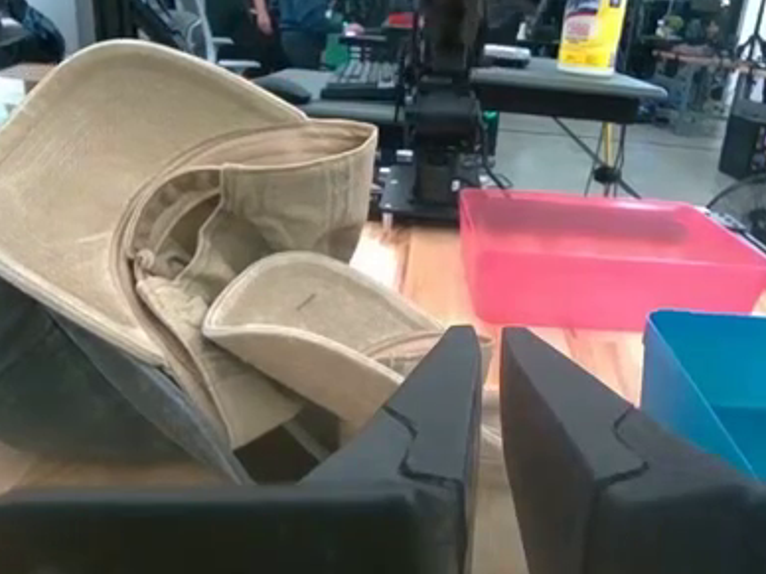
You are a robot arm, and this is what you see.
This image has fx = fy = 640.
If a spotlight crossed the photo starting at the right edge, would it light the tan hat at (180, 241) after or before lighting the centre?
after
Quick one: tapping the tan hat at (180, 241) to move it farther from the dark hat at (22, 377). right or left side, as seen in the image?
left
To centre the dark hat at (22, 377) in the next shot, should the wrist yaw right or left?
left
